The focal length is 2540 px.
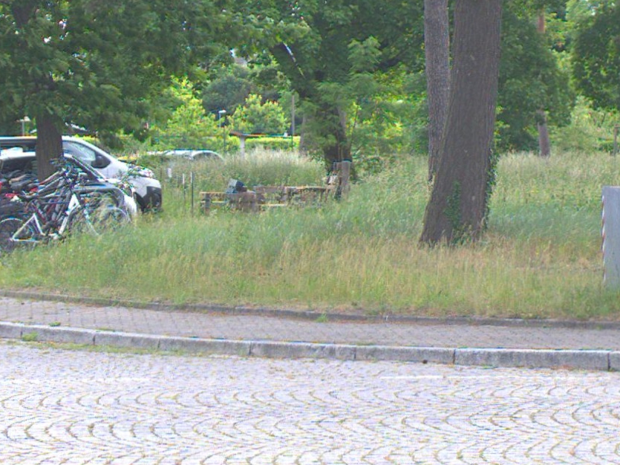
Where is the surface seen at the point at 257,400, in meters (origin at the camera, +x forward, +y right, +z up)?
(14.88, -0.31, -0.97)

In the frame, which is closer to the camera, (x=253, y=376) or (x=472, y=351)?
(x=253, y=376)

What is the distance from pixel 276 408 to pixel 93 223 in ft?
60.5

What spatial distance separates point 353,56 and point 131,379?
4713cm

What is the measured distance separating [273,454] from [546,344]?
6.87 meters

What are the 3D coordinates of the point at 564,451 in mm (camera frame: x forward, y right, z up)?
(12448, 1241, -1056)

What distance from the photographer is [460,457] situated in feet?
40.0

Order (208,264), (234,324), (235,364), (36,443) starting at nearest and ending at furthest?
(36,443)
(235,364)
(234,324)
(208,264)

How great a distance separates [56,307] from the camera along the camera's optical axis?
23281mm

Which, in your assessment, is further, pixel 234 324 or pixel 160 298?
pixel 160 298

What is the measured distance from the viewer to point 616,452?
12350 millimetres

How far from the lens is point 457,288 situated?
72.0ft

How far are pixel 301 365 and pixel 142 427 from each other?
4512 mm

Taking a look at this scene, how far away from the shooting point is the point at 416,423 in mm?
13400

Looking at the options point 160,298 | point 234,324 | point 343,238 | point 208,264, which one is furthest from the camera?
point 343,238

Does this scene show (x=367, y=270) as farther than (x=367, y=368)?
Yes

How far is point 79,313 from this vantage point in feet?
73.9

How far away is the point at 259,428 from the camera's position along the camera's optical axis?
525 inches

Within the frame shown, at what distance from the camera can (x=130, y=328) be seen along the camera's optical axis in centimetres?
2105

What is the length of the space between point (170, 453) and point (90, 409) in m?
2.15

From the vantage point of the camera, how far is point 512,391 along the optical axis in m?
15.3

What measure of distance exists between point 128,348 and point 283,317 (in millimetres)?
2186

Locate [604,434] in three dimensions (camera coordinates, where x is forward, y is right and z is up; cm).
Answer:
(1305, 150, -102)
